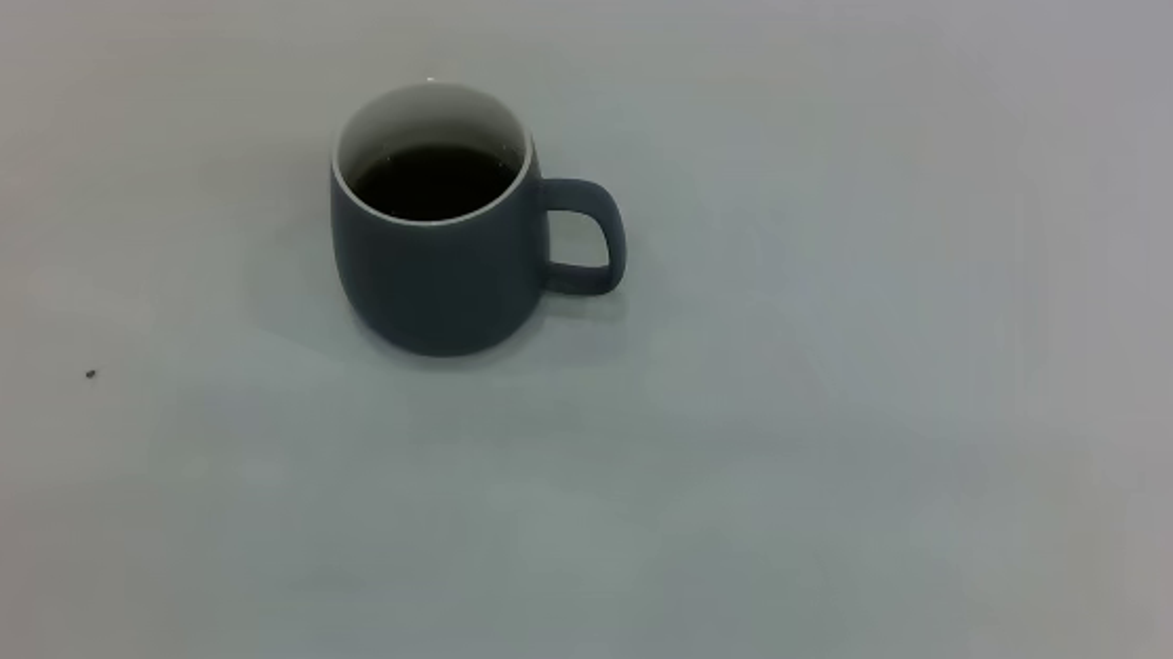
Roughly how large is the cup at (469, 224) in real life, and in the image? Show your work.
True size ≈ 11.8 cm
Opposite edges: (405, 87), (518, 327)
Size in the image = √((518 − 405)² + (327 − 87)²) = 265 px
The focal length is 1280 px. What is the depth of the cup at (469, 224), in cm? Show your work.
Distance from the camera = focal length × true size ÷ size in the image = 1280 × 11.8 ÷ 265 = 57.0 cm
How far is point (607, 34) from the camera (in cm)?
68.7
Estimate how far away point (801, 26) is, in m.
0.689
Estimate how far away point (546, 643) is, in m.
0.510
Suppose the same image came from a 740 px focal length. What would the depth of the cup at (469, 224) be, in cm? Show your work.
Distance from the camera = focal length × true size ÷ size in the image = 740 × 11.8 ÷ 265 = 33.0 cm
